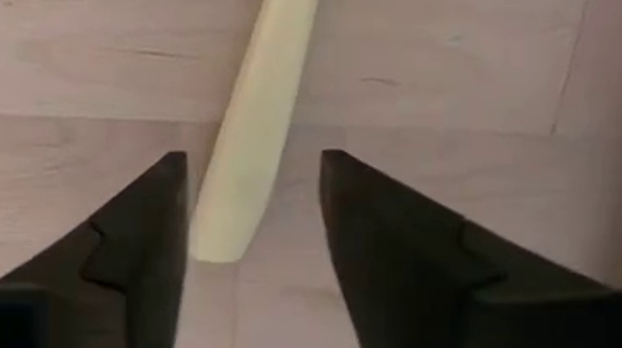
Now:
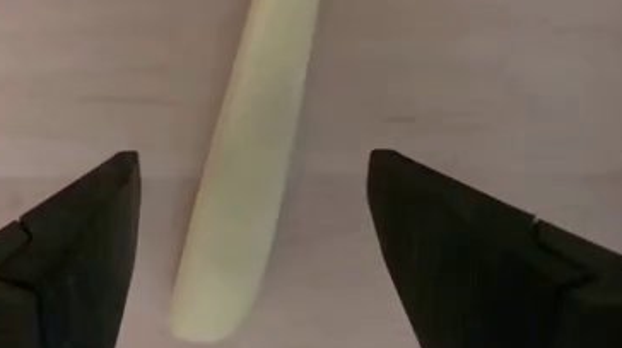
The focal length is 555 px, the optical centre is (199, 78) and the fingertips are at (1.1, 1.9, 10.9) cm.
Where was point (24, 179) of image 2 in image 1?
[78, 118]
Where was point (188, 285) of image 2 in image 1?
[206, 211]
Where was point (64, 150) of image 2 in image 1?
[112, 95]
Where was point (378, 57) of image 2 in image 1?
[364, 30]
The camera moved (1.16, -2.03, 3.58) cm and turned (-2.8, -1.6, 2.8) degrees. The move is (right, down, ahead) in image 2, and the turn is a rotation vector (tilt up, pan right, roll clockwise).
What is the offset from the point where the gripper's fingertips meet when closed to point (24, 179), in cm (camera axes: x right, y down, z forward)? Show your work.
Same point in image 1: (78, 118)
Lens distortion: small
With the camera's turn undone = (78, 118) rotated by (2.8, 1.6, -2.8) degrees = (96, 96)
Parallax in y = 96 - 179 = -83 px
Pixels from centre = 96 - 78 = 18 px
Depth = (focal length * move down - pixels from centre * move ahead) / parallax = (555 * (-2.03) - 18 * 3.58) / (-83) = (-1126.65 - 64.44) / (-83) = -1191.09 / (-83) = 14.4 cm
Right of the camera = (x - centre x) * depth / focal length = (24 - 199) * 14.4 / 555 = -4.5 cm
Down from the camera = (y - centre y) * depth / focal length = (179 - 78) * 14.4 / 555 = 2.6 cm
Offset = (right, down, depth) - fingertips = (-4.5, 2.6, 14.4) - (1.1, 1.9, 10.9) = (-5.6, 0.7, 3.5) cm
Between the fingers? no
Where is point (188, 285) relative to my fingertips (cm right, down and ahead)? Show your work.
Same point in image 1: (206, 211)
Lens distortion: small
With the camera's turn undone = (206, 211) rotated by (2.8, 1.6, -2.8) degrees = (227, 182)
Parallax in y = 182 - 285 = -103 px
Pixels from centre = 182 - 78 = 104 px
Depth = (focal length * move down - pixels from centre * move ahead) / parallax = (555 * (-2.03) - 104 * 3.58) / (-103) = (-1126.65 - 372.32) / (-103) = -1498.97 / (-103) = 14.6 cm
Right of the camera = (x - centre x) * depth / focal length = (188 - 199) * 14.6 / 555 = -0.3 cm
Down from the camera = (y - centre y) * depth / focal length = (285 - 78) * 14.6 / 555 = 5.4 cm
Offset = (right, down, depth) - fingertips = (-0.3, 5.4, 14.6) - (1.1, 1.9, 10.9) = (-1.4, 3.5, 3.7) cm
Between the fingers? no
